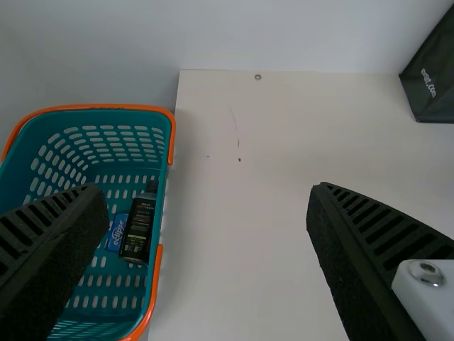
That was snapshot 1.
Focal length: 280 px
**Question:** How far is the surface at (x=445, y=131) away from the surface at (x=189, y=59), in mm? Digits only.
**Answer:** 532

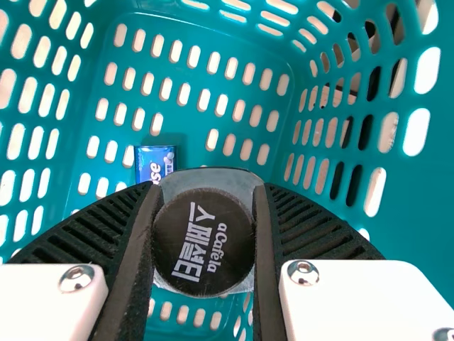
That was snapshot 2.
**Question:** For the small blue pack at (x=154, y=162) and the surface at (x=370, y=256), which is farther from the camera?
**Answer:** small blue pack at (x=154, y=162)

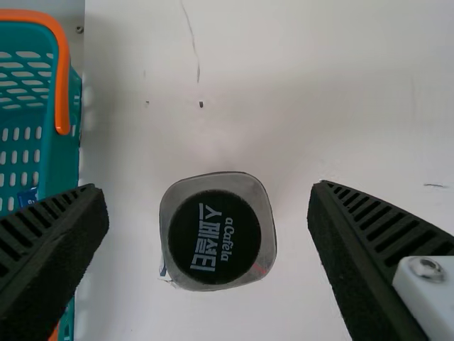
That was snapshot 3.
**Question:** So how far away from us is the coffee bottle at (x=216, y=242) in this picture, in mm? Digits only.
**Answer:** 107

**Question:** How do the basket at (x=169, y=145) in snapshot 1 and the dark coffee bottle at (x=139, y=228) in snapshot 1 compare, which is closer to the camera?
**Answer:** basket

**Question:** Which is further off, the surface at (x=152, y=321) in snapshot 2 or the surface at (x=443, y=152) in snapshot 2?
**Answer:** surface at (x=152, y=321) in snapshot 2

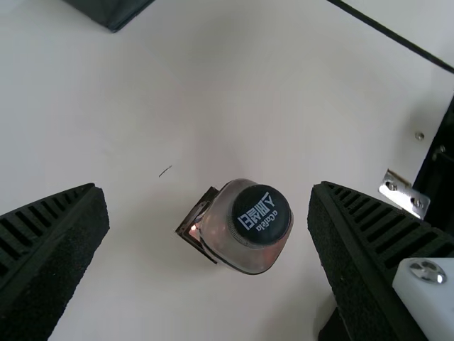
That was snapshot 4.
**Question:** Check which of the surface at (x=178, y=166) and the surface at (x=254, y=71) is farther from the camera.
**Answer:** surface at (x=254, y=71)

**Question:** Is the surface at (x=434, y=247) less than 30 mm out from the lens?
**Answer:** No

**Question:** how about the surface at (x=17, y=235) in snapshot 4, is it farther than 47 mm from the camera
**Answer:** Yes

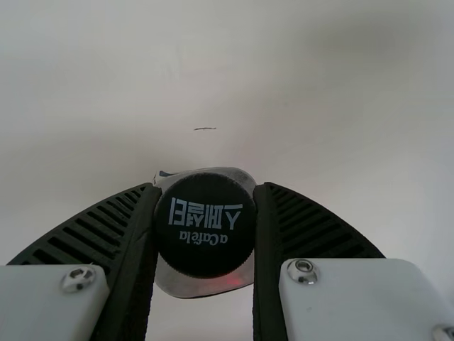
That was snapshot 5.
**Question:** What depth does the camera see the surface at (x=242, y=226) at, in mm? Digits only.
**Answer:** 106

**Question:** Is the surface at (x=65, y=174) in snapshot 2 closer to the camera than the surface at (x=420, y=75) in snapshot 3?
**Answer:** Yes

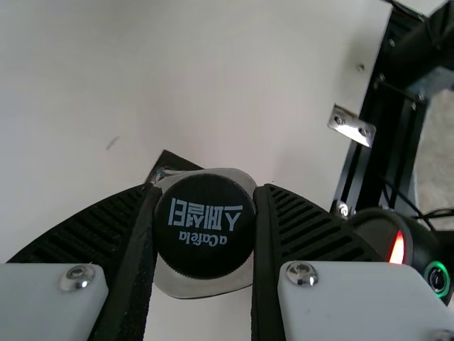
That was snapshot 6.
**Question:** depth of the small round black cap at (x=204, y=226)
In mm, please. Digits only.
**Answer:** 103

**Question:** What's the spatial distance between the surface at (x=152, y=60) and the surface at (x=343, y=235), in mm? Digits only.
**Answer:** 342

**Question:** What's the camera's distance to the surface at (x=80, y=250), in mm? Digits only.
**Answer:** 81

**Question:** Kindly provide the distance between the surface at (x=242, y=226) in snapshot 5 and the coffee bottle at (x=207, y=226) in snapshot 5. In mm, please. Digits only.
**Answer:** 14

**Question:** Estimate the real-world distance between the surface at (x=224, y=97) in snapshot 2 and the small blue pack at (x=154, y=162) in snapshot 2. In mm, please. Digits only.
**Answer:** 94

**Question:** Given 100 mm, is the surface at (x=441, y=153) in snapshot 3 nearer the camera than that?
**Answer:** No

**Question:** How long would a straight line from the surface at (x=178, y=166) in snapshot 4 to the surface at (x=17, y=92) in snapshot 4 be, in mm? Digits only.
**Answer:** 228

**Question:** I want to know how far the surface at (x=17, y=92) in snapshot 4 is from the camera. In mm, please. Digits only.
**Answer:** 348

